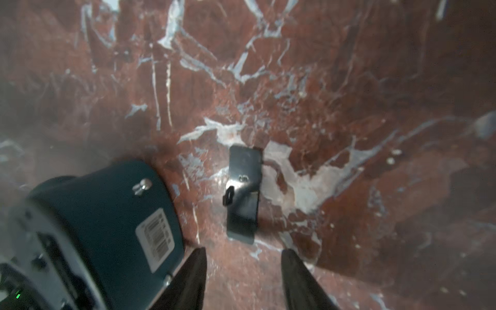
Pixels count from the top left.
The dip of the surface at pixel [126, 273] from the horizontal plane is 88 degrees.
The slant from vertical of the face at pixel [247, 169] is 90 degrees.
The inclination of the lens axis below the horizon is 64 degrees.
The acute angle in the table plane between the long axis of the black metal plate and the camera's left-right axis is 86 degrees.
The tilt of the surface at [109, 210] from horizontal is 90 degrees.
